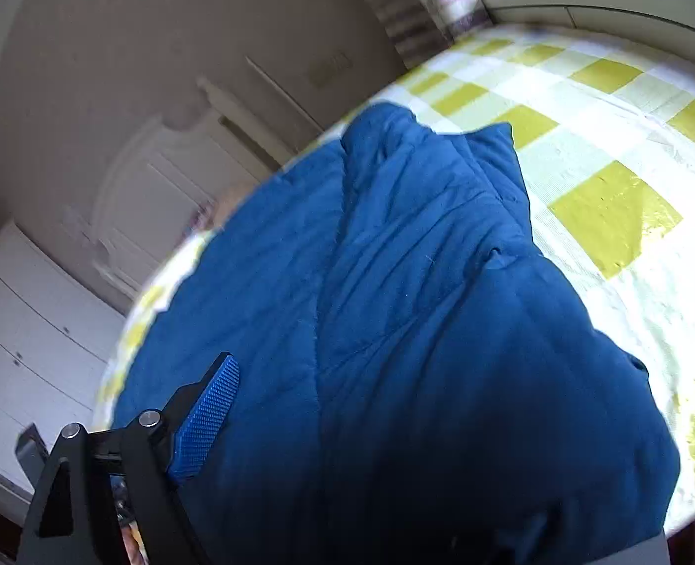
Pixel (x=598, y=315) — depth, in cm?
About 8.4 centimeters.
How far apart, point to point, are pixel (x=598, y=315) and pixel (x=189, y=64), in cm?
About 142.6 centimeters.
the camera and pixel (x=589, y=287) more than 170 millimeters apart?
No.
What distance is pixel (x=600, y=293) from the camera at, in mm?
About 87 millimeters.
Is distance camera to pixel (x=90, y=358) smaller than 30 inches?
No.
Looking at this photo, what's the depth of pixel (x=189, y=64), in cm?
About 90.0 centimeters.
